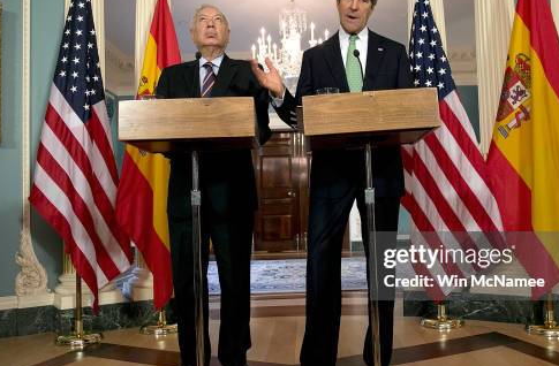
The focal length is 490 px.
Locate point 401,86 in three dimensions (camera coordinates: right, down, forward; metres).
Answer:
(0.51, -0.40, 2.00)

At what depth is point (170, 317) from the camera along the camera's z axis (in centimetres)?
338

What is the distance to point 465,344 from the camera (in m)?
2.68

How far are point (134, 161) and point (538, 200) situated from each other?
246 centimetres

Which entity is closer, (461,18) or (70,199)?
(70,199)

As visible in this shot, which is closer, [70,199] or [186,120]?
[186,120]

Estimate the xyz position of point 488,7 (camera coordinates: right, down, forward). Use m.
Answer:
(1.45, -1.22, 3.34)

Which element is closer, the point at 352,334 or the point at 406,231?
the point at 352,334

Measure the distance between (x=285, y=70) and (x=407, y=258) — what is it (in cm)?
296

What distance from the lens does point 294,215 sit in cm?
825

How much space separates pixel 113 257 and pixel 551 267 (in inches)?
105

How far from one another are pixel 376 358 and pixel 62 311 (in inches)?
93.1

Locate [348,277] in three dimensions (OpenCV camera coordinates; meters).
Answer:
(0.79, 1.08, 5.50)

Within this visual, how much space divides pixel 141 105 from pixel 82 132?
1.72 metres

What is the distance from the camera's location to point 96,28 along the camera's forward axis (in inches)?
139

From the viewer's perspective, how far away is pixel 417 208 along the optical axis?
302 cm

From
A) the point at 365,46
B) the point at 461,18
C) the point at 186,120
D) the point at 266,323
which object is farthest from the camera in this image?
the point at 461,18

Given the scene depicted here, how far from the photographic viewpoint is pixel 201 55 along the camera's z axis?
2.20 m

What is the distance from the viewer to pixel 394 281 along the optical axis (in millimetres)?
1982

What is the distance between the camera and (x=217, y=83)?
7.04 feet

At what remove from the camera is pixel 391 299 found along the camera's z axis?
197 centimetres

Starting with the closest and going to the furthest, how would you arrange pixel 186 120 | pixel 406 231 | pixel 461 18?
pixel 186 120 → pixel 461 18 → pixel 406 231

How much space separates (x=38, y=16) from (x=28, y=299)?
6.34ft
